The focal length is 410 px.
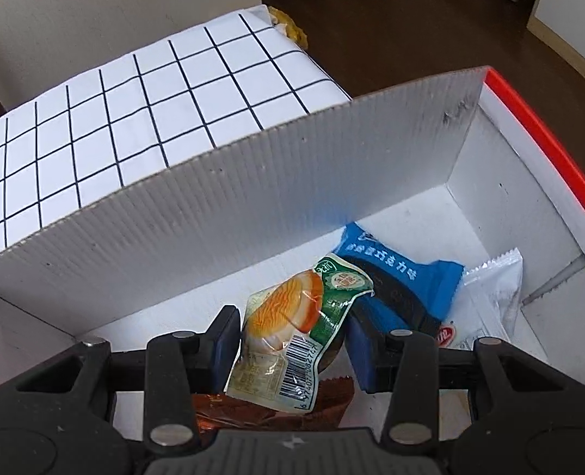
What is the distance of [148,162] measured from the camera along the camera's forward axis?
286 mm

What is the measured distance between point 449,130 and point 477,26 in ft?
5.350

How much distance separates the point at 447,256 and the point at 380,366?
0.526ft

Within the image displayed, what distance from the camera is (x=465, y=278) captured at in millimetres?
212

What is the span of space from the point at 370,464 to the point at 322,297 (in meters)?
0.075

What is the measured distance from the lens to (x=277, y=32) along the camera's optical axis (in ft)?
1.129

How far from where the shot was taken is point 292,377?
0.120 meters

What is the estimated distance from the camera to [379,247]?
20.3cm

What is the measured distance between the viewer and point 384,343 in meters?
0.105

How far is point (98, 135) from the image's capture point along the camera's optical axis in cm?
30.3

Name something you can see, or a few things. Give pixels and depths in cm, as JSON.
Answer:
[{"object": "white cardboard box", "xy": [209, 213], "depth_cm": 18.4}, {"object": "white black-grid cloth", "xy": [78, 127], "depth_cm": 31.0}]

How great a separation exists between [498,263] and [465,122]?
0.260 ft

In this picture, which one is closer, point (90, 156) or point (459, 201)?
point (459, 201)

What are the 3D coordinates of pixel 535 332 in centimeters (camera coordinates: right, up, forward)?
(14.6, -5.9, 21.1)

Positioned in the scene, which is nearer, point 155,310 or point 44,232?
point 44,232

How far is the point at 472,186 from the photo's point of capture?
22.9 centimetres

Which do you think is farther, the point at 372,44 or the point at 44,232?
the point at 372,44

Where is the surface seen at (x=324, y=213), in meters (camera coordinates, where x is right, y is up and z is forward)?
(0.018, 0.013, 0.228)
